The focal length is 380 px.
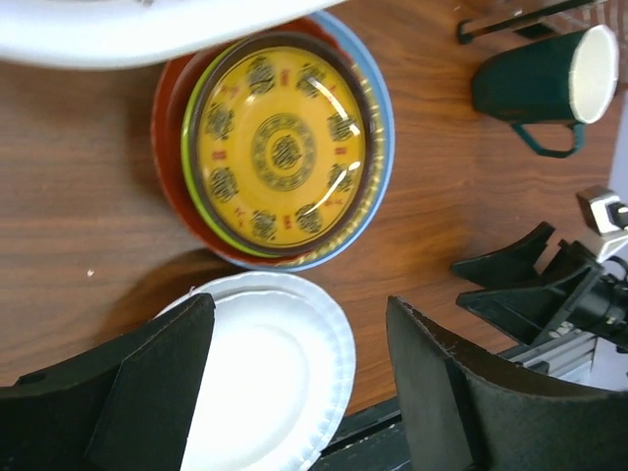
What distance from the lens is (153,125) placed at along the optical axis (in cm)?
20.9

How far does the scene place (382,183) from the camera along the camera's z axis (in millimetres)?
342

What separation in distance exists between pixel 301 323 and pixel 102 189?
172mm

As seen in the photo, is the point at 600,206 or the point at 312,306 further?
the point at 600,206

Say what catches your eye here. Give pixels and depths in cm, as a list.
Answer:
- dark green mug [540,88]: 35.2 cm
- white plate [265,383]: 31.0 cm

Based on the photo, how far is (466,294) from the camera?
387mm

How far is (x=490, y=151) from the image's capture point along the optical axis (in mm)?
464

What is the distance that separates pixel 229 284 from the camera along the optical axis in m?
0.27

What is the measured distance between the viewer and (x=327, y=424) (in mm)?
342

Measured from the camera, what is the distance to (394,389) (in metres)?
0.46

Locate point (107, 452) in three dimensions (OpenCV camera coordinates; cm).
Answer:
(-4.1, 4.1, 7.3)

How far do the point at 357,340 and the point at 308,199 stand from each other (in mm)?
181

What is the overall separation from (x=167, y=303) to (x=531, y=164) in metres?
0.49

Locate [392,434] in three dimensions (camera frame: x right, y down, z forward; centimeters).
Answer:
(8.9, 23.9, 46.5)

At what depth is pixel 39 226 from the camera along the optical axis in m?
0.24

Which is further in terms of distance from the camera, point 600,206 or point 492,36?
point 492,36

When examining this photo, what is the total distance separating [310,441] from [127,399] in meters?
0.29
